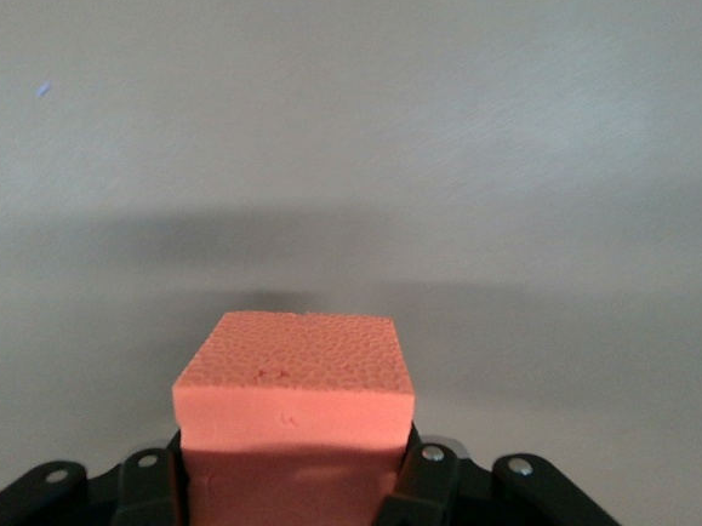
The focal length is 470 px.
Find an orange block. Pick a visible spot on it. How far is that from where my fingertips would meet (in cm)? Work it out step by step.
Where the fingertips would meet: pixel (302, 407), depth ≈ 16.4 cm
Orange block: pixel (295, 405), depth ≈ 11.3 cm
Ahead = object depth - fingertip depth = 11.3 - 16.4 = -5.1 cm
Right of the fingertips ≈ 0.2 cm
Down from the fingertips ≈ -1.9 cm
Straight-line distance = √(ahead² + right² + down²) = √((-5.1)² + 0.2² + (-1.9)²) = 5.4 cm
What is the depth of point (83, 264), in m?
0.27
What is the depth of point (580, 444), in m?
0.26
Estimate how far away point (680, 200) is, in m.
0.24
